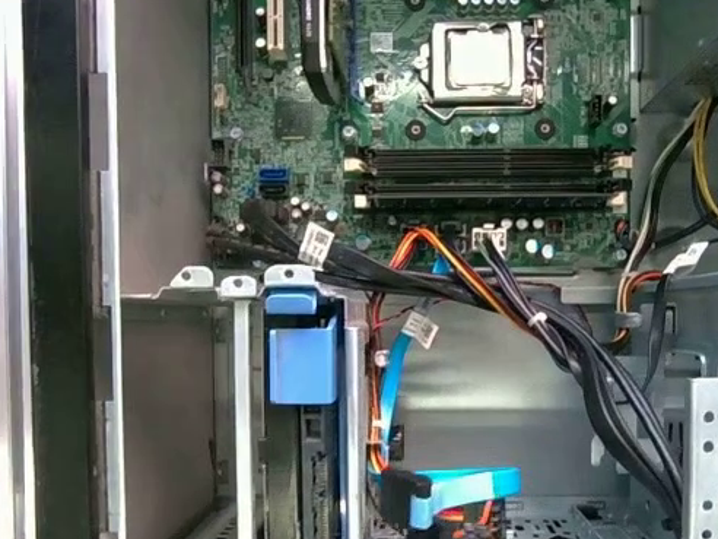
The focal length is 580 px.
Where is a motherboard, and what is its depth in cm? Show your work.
Location: (385, 107)
Endpoints: (212, 126), (631, 126)
Apparent size = 631 − 212 = 419 px
Physical size ≈ 24.3 cm
Distance from the camera = focal length × physical size ÷ apparent size = 580 × 24.3 ÷ 419 = 33.6 cm
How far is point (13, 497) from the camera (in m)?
0.37
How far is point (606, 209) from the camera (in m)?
0.34
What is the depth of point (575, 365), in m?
0.27
